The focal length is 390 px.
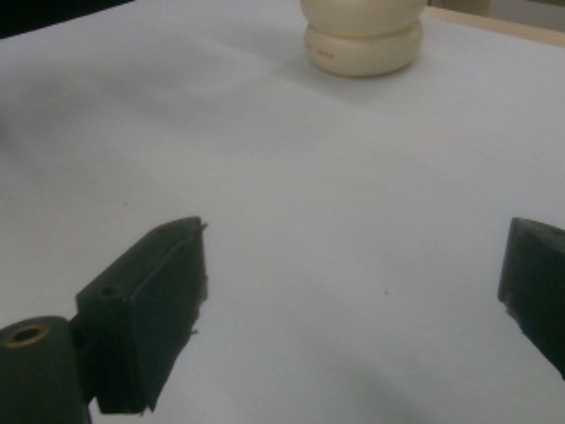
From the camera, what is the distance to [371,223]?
201 mm

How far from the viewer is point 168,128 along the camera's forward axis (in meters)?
0.30

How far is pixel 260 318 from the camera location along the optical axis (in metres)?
0.17

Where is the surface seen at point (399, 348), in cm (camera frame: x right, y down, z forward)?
(4.8, 5.5, 15.1)

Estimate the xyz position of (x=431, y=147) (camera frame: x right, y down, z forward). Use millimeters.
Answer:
(97, -42, 240)

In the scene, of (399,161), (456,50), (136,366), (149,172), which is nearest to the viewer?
(136,366)

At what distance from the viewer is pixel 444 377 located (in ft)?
0.46

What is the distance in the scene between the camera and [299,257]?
19.2 centimetres

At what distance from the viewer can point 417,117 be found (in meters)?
0.27

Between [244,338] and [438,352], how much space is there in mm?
80

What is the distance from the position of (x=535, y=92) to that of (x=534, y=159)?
0.09 metres

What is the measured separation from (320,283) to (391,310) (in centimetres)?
3.4

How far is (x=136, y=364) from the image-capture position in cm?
6.5

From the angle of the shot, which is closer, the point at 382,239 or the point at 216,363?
the point at 216,363

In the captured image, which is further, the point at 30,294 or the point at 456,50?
the point at 456,50

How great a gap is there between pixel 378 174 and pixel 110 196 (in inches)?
6.46

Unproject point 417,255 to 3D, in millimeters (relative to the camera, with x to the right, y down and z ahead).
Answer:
(66, 21, 182)

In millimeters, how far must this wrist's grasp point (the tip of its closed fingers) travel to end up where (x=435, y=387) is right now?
76

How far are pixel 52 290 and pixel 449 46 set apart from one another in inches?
14.21

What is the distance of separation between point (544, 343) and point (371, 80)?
27.2cm

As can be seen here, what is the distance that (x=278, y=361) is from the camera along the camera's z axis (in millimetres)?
156

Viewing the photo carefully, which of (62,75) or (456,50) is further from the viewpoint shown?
(62,75)

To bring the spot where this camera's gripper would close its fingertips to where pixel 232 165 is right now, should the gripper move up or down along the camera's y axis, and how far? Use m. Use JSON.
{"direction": "up", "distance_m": 0.037}

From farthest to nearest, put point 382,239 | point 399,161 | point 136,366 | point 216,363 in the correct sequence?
point 399,161 → point 382,239 → point 216,363 → point 136,366

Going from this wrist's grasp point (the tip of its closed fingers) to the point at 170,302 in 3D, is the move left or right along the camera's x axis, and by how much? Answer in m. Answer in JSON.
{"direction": "left", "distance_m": 0.040}

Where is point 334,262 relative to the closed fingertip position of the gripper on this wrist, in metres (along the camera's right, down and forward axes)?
(0.007, 0.018, 0.075)

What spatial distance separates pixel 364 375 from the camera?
14.6cm
